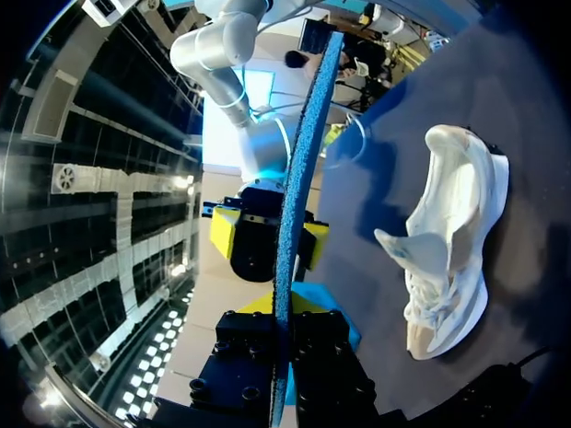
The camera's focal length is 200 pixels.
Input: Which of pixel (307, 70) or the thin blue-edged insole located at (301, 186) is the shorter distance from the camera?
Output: The thin blue-edged insole located at (301, 186).
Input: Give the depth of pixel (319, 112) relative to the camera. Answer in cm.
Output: 6.5 cm.
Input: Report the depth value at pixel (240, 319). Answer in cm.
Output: 7.5 cm.
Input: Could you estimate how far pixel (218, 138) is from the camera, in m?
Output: 1.839 m.
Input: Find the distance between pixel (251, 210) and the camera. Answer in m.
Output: 0.205 m.
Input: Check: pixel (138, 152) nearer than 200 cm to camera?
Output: Nope.
